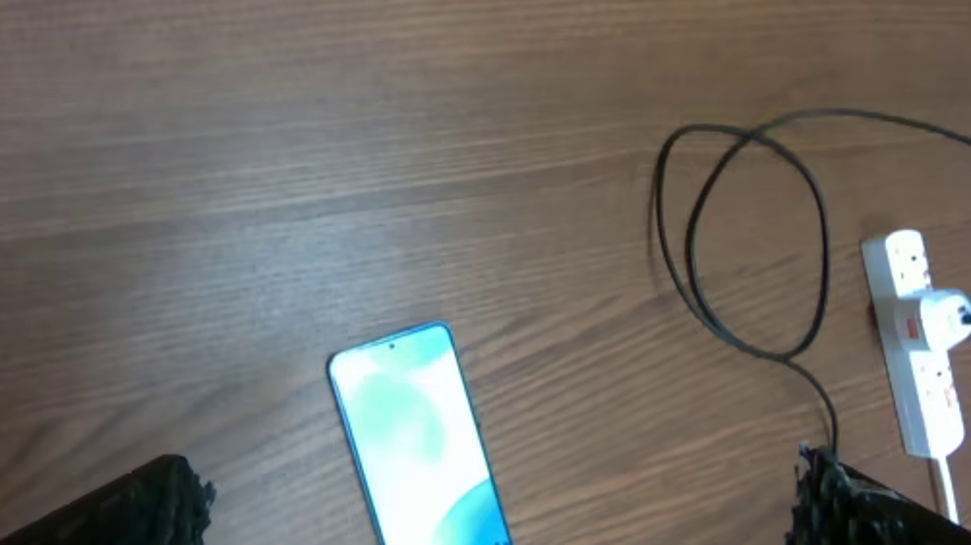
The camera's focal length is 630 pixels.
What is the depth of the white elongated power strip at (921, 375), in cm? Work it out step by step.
Physical size ≈ 20.7 cm
Endpoints: (890, 237), (940, 459)
Size in pixels = √((940 - 890)² + (459 - 237)²) = 228 px
Depth = focal length × physical size / size in pixels = 630 × 20.7 / 228 = 57.2 cm
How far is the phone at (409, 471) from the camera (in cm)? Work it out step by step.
Physical size ≈ 7.4 cm
Endpoints: (364, 485), (484, 449)
Size in pixels = √((484 - 364)² + (485 - 449)²) = 125 px
Depth = focal length × physical size / size in pixels = 630 × 7.4 / 125 = 37.3 cm
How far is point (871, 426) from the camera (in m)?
0.563
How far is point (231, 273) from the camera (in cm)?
34.2
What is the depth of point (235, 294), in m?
0.342
